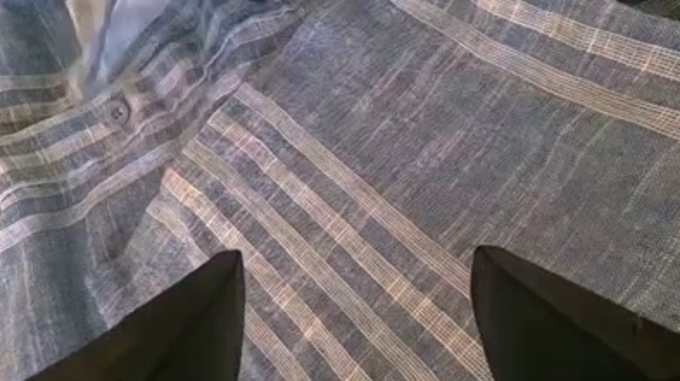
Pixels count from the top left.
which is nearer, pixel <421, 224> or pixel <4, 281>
Pixel <421, 224>
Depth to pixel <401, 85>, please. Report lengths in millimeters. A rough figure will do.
Approx. 219 mm
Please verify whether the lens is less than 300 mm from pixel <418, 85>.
Yes
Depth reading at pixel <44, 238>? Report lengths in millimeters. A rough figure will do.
Approx. 243 mm
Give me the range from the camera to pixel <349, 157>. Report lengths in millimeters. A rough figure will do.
Approx. 217 mm
